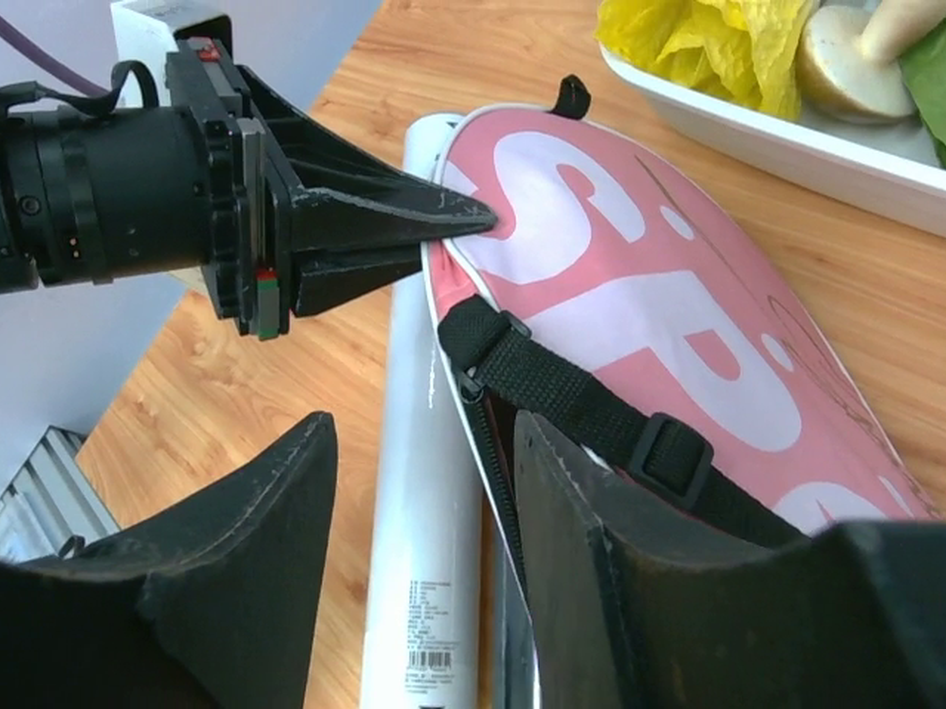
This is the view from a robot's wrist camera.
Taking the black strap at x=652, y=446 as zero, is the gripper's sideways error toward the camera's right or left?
left
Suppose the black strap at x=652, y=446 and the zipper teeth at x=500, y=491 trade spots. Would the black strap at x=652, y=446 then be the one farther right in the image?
no
